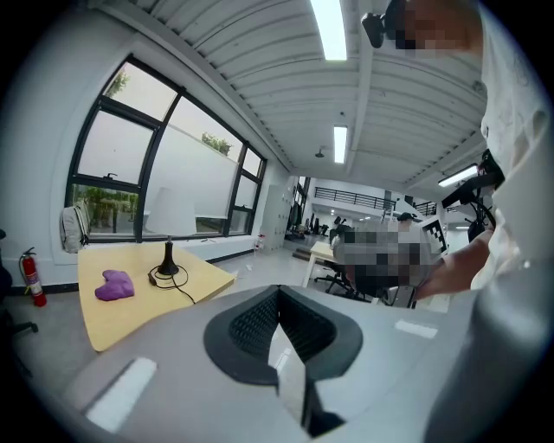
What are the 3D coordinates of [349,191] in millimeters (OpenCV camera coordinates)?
(2961, -1189, 4802)

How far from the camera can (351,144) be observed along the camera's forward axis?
2.144 meters

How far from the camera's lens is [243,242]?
2877 mm

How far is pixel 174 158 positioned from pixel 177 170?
6.54 inches

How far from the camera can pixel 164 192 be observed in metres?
0.389

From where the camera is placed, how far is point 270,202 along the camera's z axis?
10.976ft

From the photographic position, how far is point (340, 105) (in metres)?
1.459

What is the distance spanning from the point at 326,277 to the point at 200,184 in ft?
9.538

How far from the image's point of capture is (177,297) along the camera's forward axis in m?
0.355

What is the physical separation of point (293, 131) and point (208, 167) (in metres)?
1.879

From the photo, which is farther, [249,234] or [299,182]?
[299,182]

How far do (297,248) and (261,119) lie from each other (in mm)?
3597

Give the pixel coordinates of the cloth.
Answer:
(115, 285)

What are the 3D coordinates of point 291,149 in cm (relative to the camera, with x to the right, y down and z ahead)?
(40.9, -192.2, 321.6)

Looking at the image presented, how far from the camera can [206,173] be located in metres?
2.023

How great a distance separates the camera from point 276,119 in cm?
216.3

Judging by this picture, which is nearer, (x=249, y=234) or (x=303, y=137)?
(x=303, y=137)
